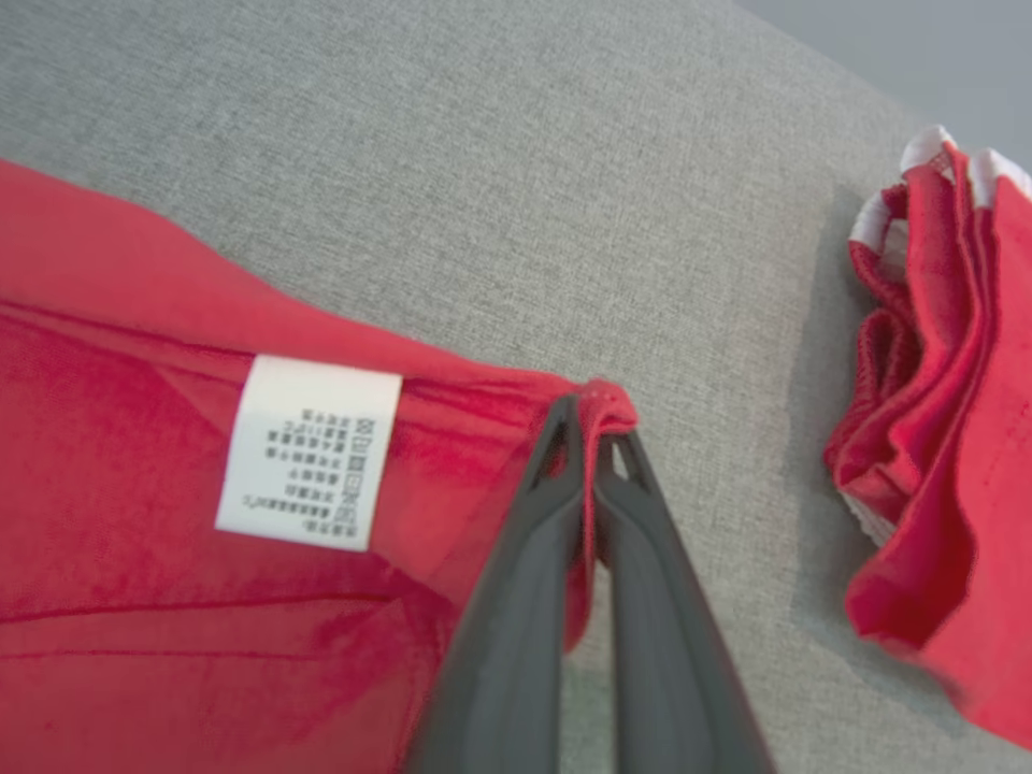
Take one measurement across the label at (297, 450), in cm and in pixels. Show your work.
Physical span ≈ 2.5 cm
Edges: (231, 438), (384, 466)
Span in pixels = √((384 − 231)² + (466 − 438)²) = 156 px
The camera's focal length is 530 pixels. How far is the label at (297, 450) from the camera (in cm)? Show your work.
Distance = focal length × physical span ÷ span in pixels = 530 × 2.5 ÷ 156 = 8.5 cm
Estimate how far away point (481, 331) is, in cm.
14.1
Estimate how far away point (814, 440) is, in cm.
17.2
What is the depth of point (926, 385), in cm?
13.0
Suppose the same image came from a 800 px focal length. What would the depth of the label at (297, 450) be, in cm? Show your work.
Distance = focal length × physical span ÷ span in pixels = 800 × 2.5 ÷ 156 = 12.8 cm
